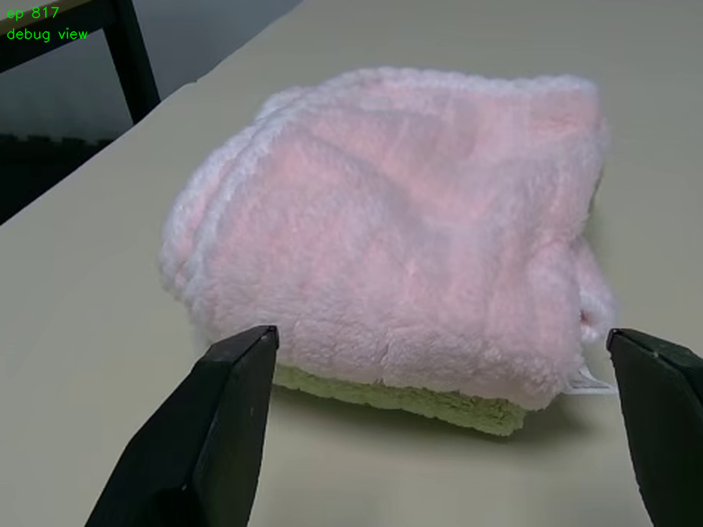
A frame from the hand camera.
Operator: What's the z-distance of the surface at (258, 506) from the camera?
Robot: 187 mm
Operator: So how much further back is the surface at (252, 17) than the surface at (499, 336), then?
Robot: 1224 mm
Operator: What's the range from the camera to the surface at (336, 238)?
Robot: 169 mm
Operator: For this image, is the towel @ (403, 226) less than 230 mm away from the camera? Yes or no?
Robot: yes
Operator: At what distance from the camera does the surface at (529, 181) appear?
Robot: 192 mm
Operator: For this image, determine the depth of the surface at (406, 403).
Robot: 198 mm
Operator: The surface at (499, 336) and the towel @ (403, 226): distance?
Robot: 44 mm
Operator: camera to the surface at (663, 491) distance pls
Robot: 91 mm
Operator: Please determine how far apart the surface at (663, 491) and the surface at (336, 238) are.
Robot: 106 mm
